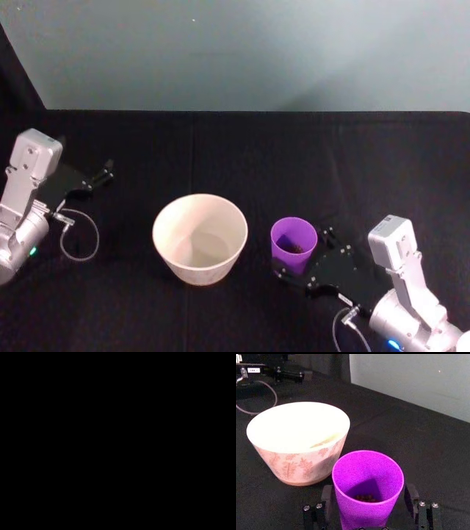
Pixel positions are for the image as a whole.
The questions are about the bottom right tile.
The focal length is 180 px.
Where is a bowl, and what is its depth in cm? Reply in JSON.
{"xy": [298, 465], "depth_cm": 20.1}
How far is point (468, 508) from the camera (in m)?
0.229
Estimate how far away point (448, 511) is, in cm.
22.4
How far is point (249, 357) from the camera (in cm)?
35.2
